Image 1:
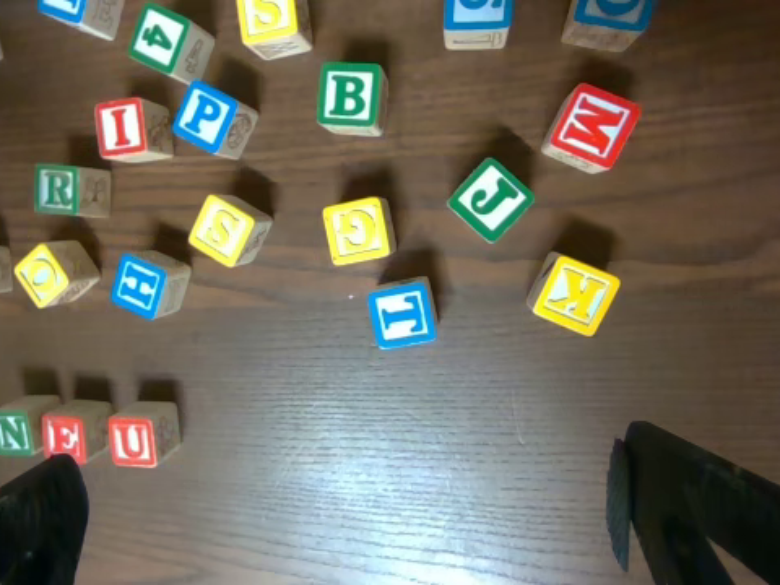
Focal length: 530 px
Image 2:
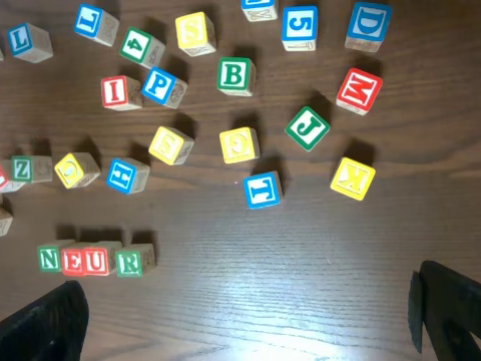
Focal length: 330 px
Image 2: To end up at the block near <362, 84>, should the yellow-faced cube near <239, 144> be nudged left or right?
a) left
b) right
b
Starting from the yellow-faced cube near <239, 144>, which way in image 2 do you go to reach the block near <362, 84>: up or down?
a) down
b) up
b
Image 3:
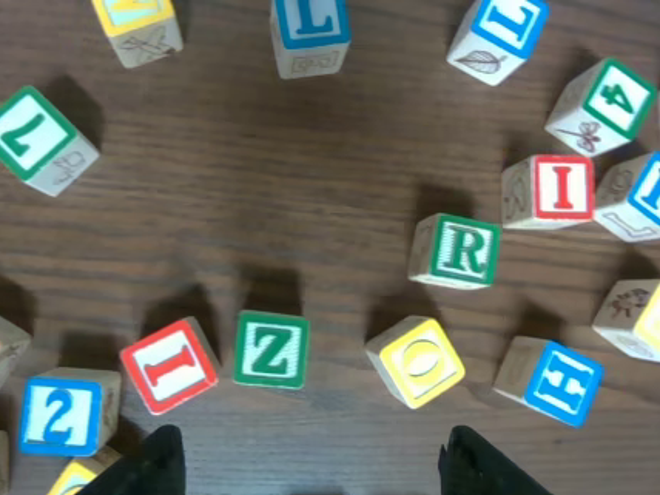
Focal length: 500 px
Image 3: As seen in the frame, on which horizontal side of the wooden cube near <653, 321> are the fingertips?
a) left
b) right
a
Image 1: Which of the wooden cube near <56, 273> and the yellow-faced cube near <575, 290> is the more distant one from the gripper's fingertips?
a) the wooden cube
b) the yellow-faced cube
a
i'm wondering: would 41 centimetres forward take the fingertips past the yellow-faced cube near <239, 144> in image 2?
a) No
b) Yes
b
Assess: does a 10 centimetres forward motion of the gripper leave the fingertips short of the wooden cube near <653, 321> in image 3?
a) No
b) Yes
b
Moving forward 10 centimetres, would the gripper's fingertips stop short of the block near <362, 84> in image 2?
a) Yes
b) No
a
